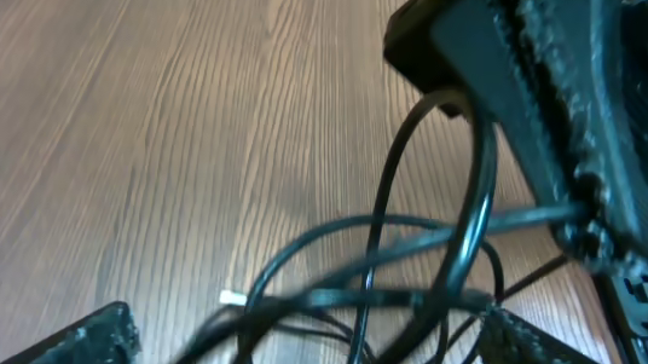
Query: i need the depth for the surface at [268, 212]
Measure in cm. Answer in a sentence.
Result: In camera coordinates, the surface at [268, 212] has a depth of 40.8 centimetres.
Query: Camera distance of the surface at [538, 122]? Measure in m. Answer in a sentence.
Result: The surface at [538, 122] is at a depth of 0.091 metres.
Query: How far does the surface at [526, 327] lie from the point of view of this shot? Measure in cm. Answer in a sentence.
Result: From the viewpoint of this photo, the surface at [526, 327] is 8.1 centimetres away.
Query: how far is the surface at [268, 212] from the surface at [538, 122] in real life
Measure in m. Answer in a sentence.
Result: From the surface at [538, 122] to the surface at [268, 212] it is 0.337 metres.
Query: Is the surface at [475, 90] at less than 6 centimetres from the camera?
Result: No
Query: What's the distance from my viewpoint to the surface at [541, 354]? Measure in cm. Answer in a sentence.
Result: The surface at [541, 354] has a depth from the camera of 7.3 centimetres.
